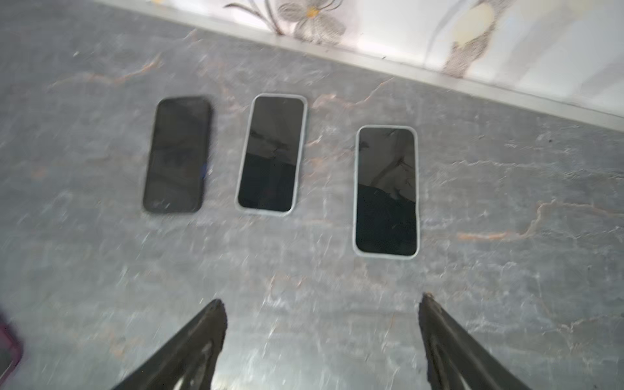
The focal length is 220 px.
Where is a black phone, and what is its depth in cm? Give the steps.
Pixel: (177, 154)
Edges: (171, 213), (187, 96)
Size in pixels = √((187 − 171)² + (213 − 96)²) = 118 px
Physical size ≈ 15.1 cm
Depth = focal length × physical size / size in pixels = 220 × 15.1 / 118 = 28.2 cm
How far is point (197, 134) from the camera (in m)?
0.292
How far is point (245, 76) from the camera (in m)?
0.321
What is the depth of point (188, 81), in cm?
32.4
